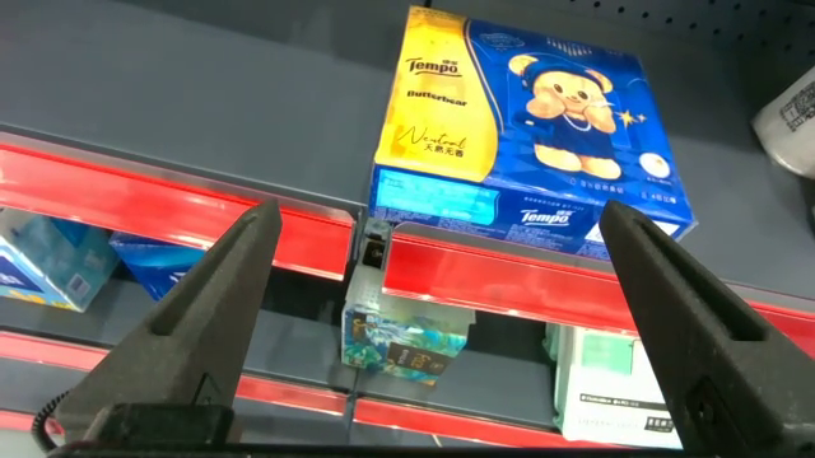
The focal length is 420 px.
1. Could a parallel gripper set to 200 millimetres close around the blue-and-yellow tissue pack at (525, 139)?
yes
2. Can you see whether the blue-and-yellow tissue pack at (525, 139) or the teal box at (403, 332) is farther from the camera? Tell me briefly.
The farther one is the teal box.
